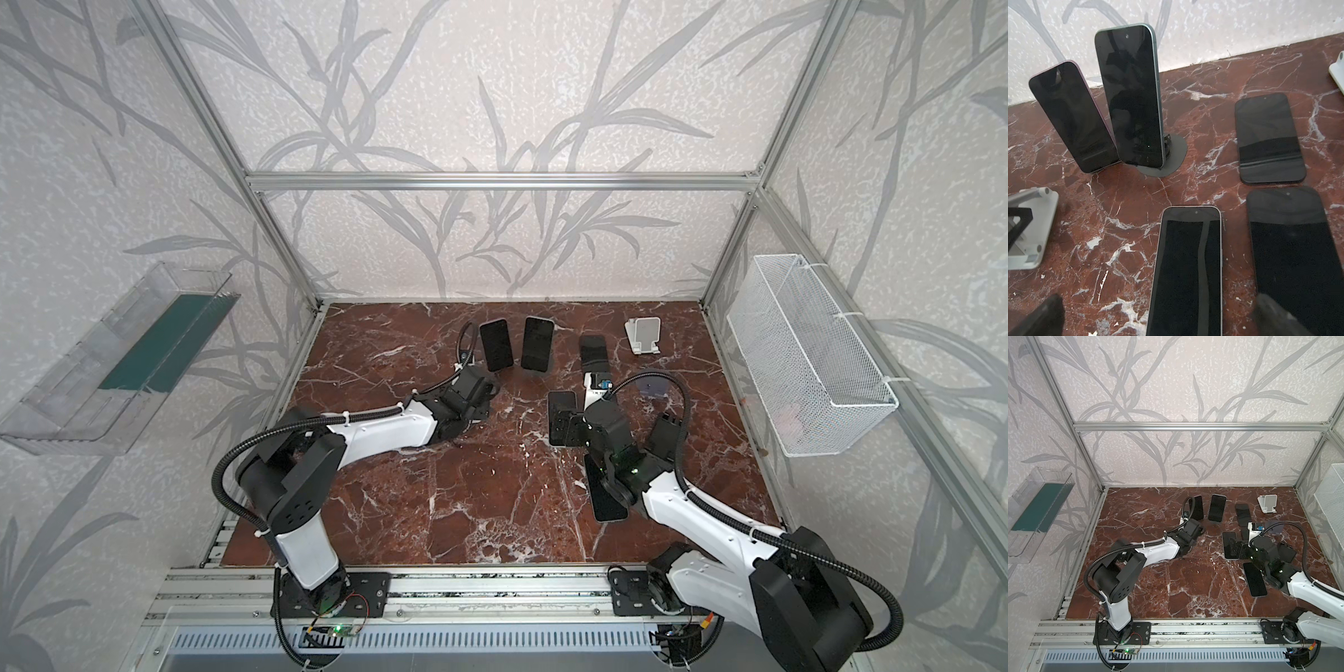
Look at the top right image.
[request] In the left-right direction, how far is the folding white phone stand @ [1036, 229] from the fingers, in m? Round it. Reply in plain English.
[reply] Measured left/right from the fingertips, the folding white phone stand @ [1036, 229] sits 0.17 m left.
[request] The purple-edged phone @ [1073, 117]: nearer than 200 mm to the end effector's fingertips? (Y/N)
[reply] N.
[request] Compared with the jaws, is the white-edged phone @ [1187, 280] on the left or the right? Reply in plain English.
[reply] In this image, the white-edged phone @ [1187, 280] sits on the gripper's right.
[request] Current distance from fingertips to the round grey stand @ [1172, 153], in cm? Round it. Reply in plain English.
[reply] The Euclidean distance from the gripper fingertips to the round grey stand @ [1172, 153] is 25 cm.
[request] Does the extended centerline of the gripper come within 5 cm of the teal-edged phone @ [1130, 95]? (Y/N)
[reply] N.
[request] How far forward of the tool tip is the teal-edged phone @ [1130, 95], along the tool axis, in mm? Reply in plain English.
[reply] Along the tool axis, the teal-edged phone @ [1130, 95] sits beyond the tool tip by 193 mm.
